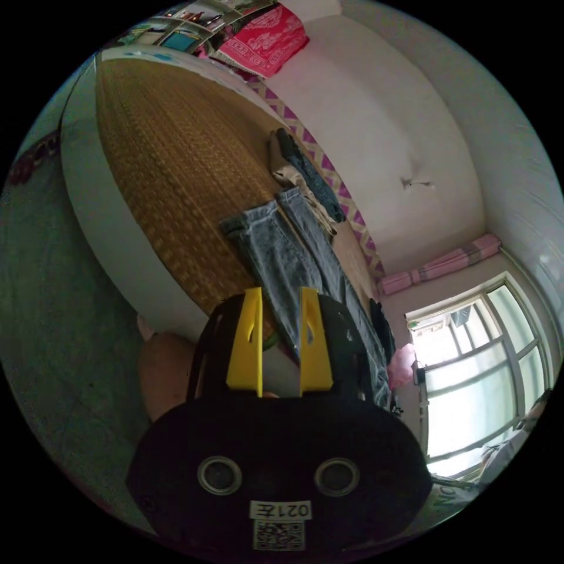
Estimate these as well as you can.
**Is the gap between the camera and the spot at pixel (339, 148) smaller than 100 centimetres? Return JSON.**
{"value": false}

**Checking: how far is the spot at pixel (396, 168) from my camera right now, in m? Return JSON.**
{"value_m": 1.424}

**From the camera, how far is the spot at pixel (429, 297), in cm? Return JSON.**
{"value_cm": 173.1}

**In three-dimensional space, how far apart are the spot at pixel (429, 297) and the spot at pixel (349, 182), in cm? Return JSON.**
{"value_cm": 184.5}

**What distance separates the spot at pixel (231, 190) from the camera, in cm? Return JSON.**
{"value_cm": 27.0}

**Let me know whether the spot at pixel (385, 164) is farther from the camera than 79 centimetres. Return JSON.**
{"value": true}

